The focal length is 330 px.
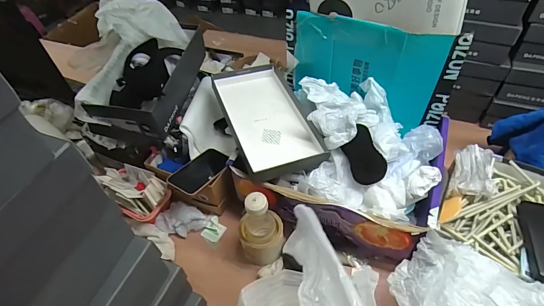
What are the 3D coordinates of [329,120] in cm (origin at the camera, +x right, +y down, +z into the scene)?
(11.4, -6.5, 65.0)

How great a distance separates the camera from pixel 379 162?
0.620 meters

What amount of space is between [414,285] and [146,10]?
0.803m

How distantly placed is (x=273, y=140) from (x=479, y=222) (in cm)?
45.4

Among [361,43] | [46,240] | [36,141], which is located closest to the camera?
[36,141]

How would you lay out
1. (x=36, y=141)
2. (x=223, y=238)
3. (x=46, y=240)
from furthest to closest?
(x=223, y=238), (x=46, y=240), (x=36, y=141)

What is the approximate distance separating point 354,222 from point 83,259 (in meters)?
0.444

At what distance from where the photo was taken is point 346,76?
731 mm

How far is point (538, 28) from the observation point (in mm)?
708

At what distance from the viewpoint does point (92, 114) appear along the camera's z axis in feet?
2.305

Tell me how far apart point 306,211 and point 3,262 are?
364 mm

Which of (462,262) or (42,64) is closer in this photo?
(462,262)

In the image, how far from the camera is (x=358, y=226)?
0.629 metres

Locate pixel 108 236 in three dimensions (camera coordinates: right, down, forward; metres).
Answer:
(-0.188, 0.096, 0.376)

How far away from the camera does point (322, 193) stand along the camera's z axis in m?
0.622

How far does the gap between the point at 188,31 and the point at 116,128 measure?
12.34 inches

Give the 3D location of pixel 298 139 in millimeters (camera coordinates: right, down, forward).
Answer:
(59, -31, 721)

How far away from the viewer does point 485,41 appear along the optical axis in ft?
2.445

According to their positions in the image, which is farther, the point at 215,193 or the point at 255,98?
the point at 255,98

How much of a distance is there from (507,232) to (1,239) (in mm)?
780

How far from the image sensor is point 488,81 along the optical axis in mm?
814

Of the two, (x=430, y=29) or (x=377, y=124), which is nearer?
(x=430, y=29)

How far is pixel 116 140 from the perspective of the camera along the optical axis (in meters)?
0.756
